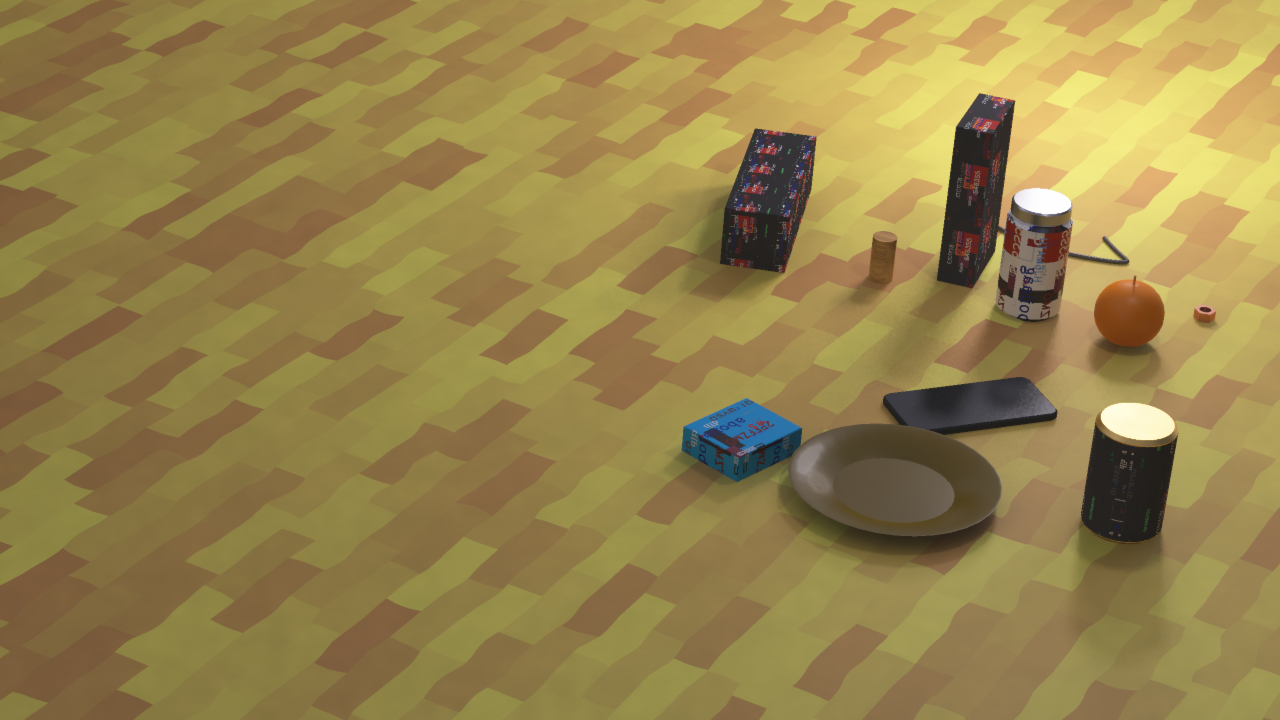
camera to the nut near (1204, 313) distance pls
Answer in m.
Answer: 3.04
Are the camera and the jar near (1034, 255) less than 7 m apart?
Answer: Yep.
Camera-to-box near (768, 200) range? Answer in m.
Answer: 3.08
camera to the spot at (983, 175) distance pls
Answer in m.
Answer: 3.01
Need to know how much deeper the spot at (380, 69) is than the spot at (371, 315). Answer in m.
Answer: 0.53
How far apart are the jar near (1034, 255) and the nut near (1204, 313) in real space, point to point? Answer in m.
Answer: 0.20
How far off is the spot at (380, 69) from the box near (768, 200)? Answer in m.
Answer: 0.62
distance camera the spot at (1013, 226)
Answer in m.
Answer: 2.98
